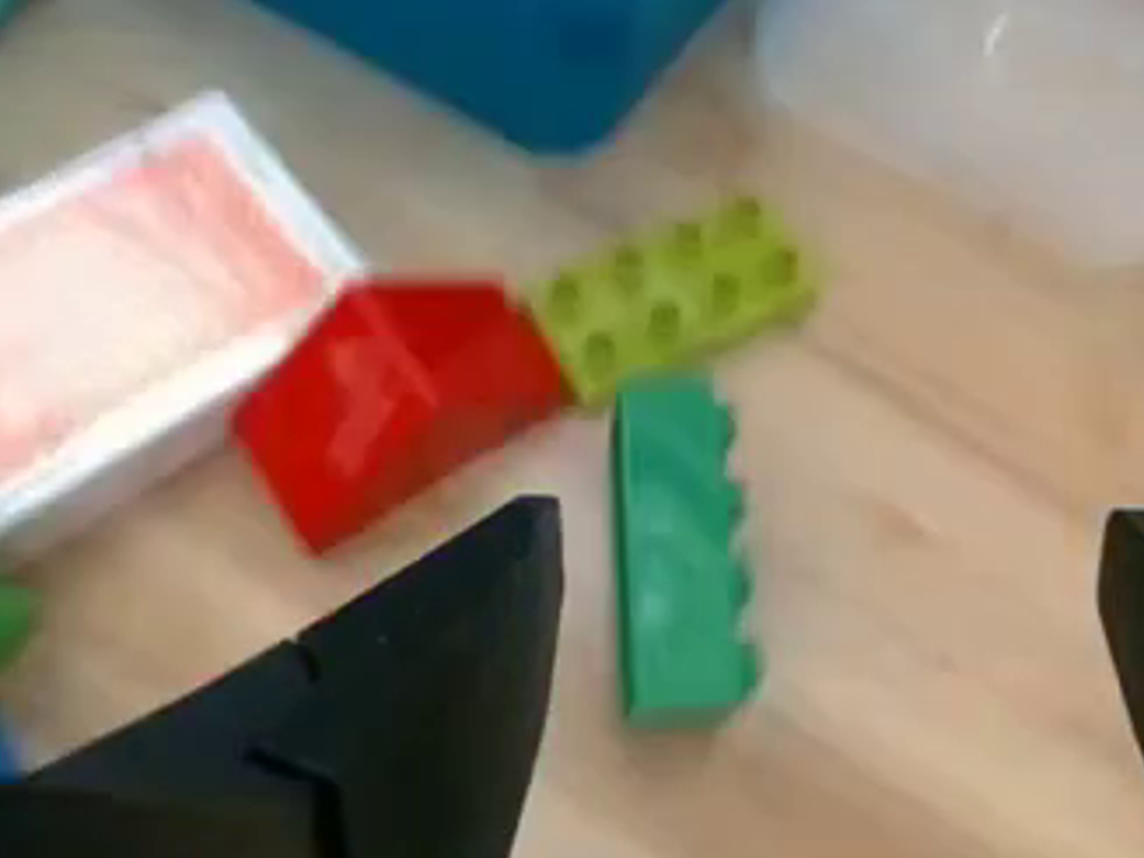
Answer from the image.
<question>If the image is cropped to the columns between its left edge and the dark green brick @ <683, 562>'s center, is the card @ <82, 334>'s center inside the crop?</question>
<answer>yes</answer>
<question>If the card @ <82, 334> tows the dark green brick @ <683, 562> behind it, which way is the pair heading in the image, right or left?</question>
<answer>left</answer>
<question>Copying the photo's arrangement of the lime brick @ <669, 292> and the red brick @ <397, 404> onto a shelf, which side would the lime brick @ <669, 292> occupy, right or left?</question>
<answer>right</answer>
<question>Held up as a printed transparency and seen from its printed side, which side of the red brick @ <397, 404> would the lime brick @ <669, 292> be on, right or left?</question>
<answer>right</answer>
